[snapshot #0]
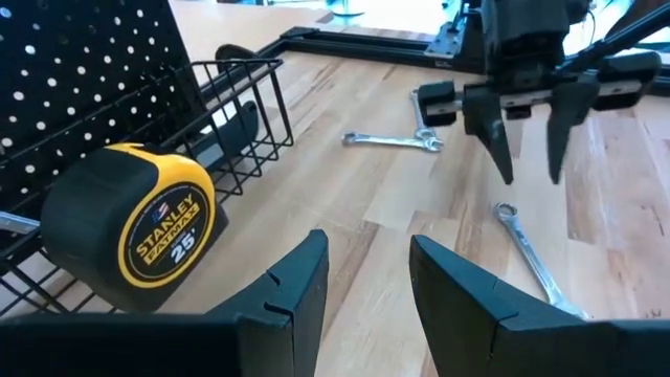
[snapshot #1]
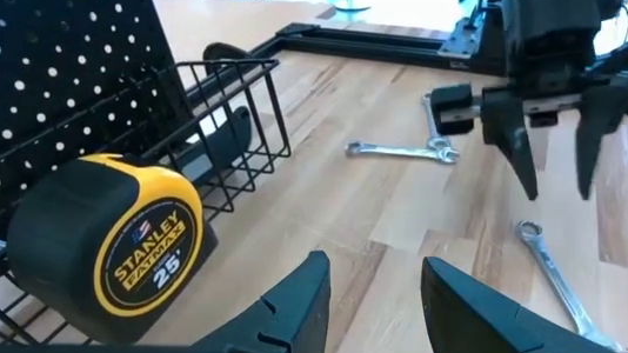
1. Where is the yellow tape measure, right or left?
left
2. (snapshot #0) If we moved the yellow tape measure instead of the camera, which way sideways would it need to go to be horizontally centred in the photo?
right
